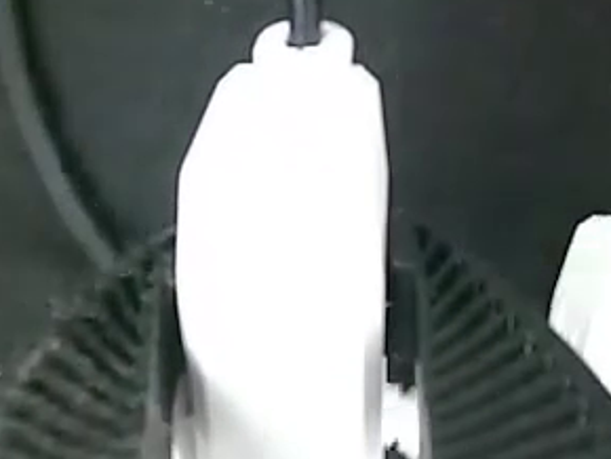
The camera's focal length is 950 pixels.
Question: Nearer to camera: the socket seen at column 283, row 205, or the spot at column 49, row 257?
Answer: socket seen at column 283, row 205

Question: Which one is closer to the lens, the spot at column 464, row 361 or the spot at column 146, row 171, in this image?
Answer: spot at column 464, row 361

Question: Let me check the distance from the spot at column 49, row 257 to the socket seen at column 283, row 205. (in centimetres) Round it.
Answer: 8

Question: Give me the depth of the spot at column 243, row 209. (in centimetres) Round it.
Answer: 11

